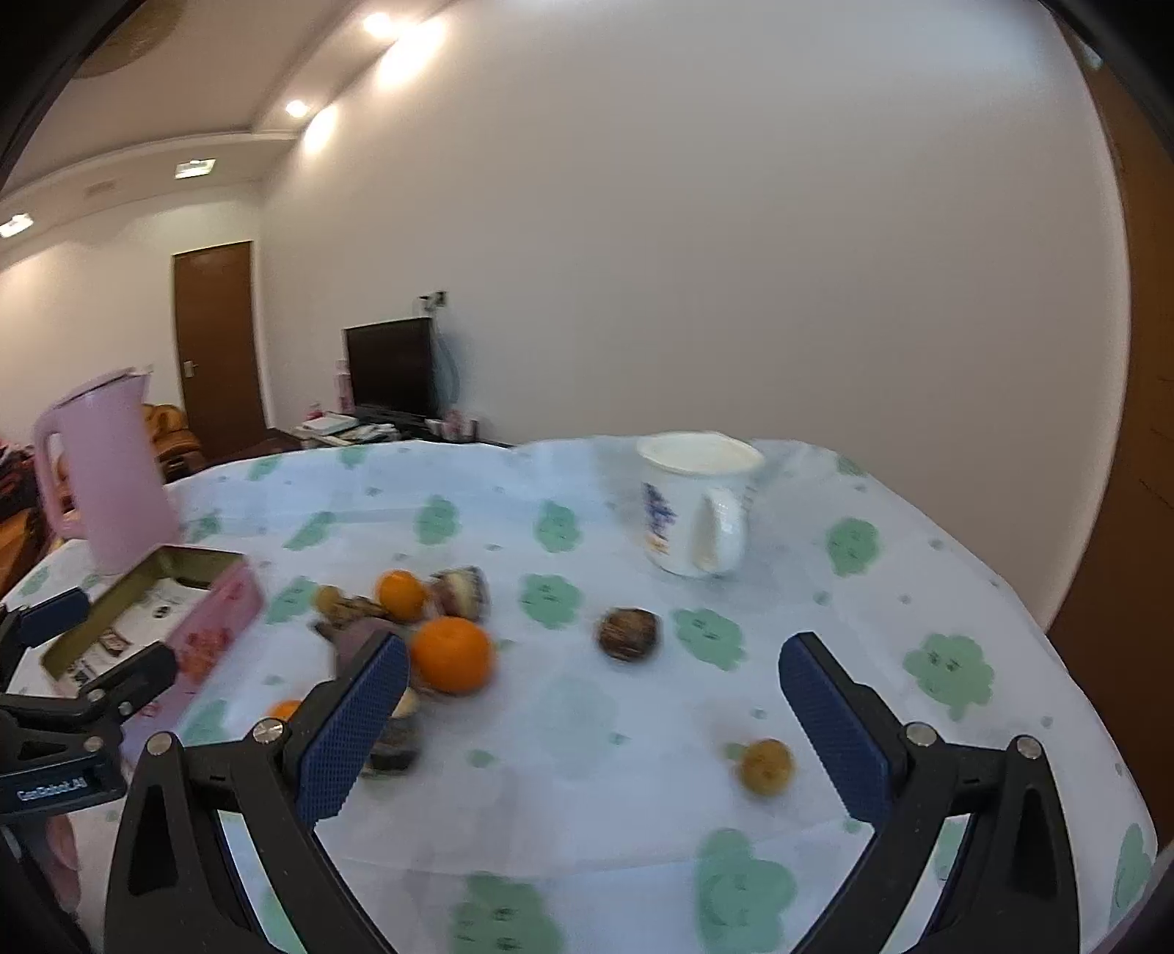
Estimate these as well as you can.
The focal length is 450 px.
To bring the small yellow-brown longan to the horizontal middle of the image, push it to the left.
With the lone dark brown round fruit at <628, 633> as reference, camera depth of the small yellow-brown longan: closer.
